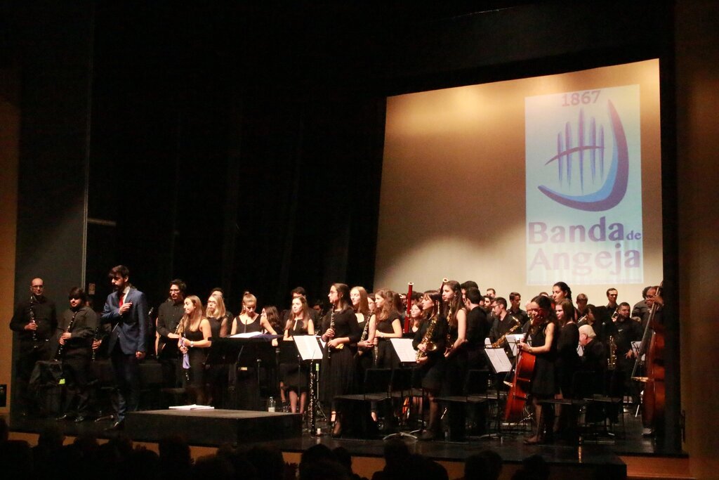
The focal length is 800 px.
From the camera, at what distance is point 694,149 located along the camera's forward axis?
650 centimetres

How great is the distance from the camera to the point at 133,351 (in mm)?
8297

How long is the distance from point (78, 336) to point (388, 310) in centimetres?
370

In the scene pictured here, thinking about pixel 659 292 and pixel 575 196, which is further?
pixel 575 196

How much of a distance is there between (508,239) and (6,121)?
27.4ft

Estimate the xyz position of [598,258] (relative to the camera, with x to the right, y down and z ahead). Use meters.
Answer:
(3.93, 0.31, 13.19)

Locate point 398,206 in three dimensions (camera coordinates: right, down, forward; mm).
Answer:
(759, -643, 15609)

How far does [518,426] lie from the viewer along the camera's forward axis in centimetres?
941

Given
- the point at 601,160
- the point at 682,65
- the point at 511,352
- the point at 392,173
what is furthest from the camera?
the point at 392,173

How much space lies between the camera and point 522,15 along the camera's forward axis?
10.6m

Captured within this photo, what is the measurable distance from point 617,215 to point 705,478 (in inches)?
300

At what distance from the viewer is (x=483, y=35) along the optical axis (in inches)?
431

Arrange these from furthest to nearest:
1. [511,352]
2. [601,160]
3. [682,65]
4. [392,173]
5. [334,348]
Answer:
[392,173]
[601,160]
[511,352]
[334,348]
[682,65]

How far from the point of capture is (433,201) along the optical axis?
1523 centimetres

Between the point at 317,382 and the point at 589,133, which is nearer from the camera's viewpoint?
the point at 317,382

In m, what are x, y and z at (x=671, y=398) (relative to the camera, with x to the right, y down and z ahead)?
(2.93, 1.48, 7.52)

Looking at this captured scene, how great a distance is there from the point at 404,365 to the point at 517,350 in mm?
1644

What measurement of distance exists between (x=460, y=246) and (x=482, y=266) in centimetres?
59

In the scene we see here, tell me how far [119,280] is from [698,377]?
557 centimetres

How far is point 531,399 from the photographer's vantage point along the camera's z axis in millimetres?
8062

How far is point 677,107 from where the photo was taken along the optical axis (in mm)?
7621

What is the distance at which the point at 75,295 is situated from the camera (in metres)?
9.55

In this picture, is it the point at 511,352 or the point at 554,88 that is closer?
the point at 511,352
